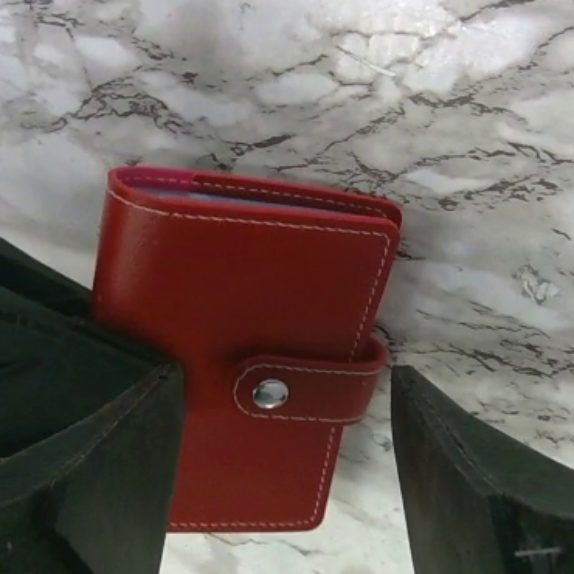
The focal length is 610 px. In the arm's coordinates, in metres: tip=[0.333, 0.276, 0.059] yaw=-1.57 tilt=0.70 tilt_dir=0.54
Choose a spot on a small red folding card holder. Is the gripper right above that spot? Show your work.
Small red folding card holder: at (250, 276)
Spot straight below the gripper: (308, 360)
Offset right in the image ≈ -0.010 m
Offset up in the image ≈ 0.025 m
Image right, in the arm's axes = (cos(yaw), sin(yaw)) = (cos(-1.57), sin(-1.57)) = (0.001, -1.000)
Image up, in the arm's axes = (-sin(yaw), cos(yaw)) = (1.000, 0.001)
Move = offset right × image right + offset up × image up = -0.010 × (0.001, -1.000) + 0.025 × (1.000, 0.001) = (0.025, 0.010) m
Target = tip + move = (0.333, 0.276) + (0.025, 0.010) = (0.358, 0.286) m
Length of the move = √(0.025² + 0.010²) = 0.027 m
Lined up (within 0.02 m)? 0.027 ≥ 0.02, so no
